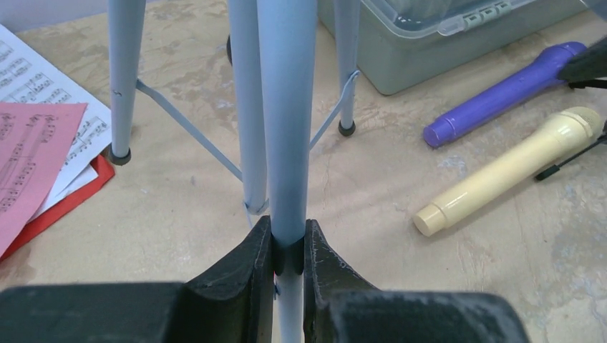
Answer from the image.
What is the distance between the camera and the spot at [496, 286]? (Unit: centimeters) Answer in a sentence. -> Along the camera's viewing axis, the spot at [496, 286] is 29.3cm out.
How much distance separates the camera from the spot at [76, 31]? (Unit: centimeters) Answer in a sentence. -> The camera is separated from the spot at [76, 31] by 44.8cm.
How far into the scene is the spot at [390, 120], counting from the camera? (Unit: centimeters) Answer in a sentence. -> The camera is separated from the spot at [390, 120] by 37.7cm.
